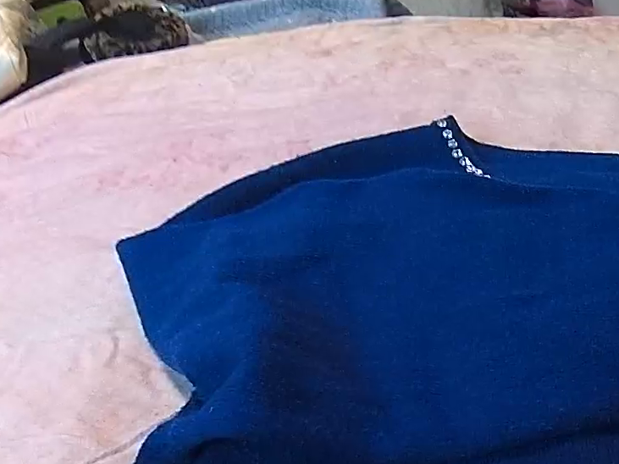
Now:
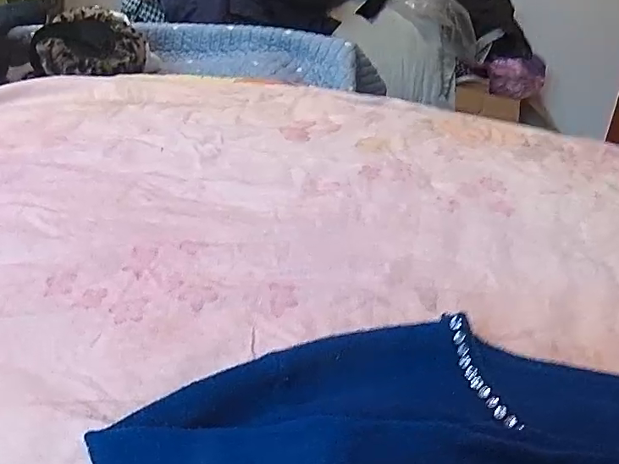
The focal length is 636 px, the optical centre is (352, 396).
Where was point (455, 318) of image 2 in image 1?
[444, 121]
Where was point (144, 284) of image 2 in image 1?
[180, 164]
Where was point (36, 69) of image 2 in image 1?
[87, 61]
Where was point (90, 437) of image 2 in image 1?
[120, 245]
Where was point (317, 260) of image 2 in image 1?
[332, 124]
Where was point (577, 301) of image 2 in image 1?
[580, 116]
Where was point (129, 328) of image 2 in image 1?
[166, 192]
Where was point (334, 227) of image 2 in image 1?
[350, 102]
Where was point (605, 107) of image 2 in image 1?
out of view
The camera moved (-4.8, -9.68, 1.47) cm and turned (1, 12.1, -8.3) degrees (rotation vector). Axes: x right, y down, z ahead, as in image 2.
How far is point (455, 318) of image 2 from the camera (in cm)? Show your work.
Same point in image 1: (444, 121)
Lens distortion: too large to triangulate
Estimated depth ≈ 29.9 cm
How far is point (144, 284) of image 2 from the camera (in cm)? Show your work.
Same point in image 1: (180, 164)
Lens distortion: too large to triangulate
Estimated depth ≈ 32.8 cm
